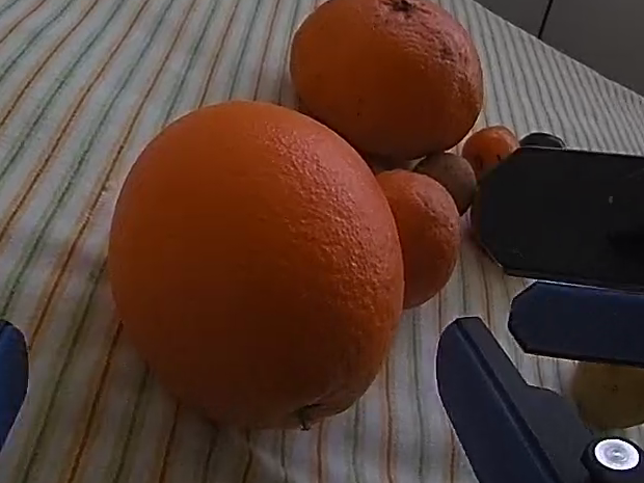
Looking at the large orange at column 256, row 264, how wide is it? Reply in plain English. I'd put it at 59 millimeters.
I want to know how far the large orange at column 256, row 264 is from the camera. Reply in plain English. The large orange at column 256, row 264 sits about 112 millimeters away.
